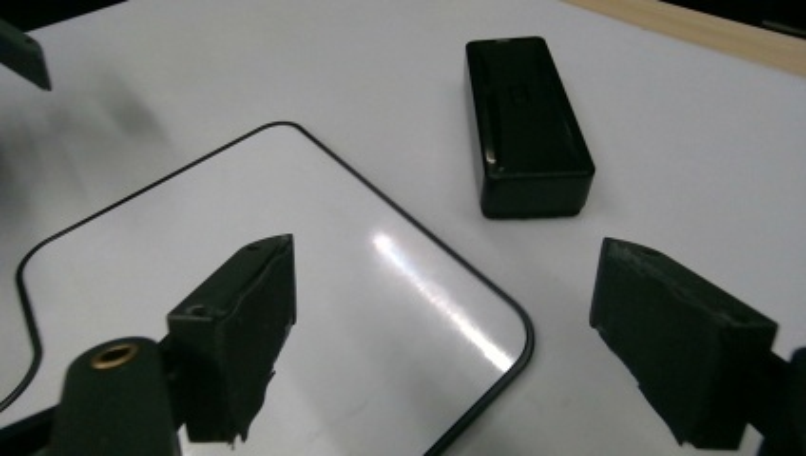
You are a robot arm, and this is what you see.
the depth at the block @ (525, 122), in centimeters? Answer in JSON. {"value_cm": 20.0}
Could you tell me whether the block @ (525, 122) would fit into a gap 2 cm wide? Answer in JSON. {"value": false}
